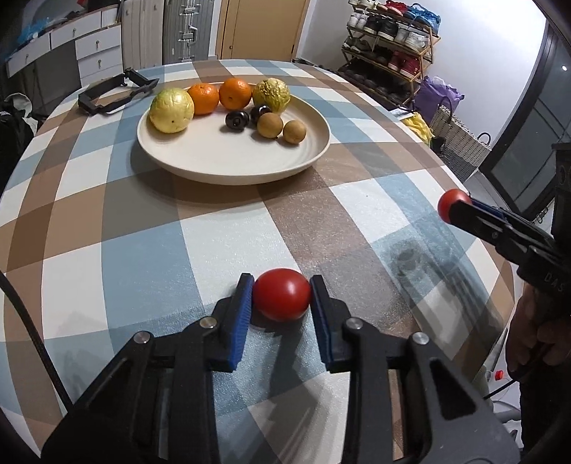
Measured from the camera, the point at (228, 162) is 7.3 inches away.
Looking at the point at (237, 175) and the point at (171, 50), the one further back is the point at (171, 50).
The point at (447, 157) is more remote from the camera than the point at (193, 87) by 24.4 inches.
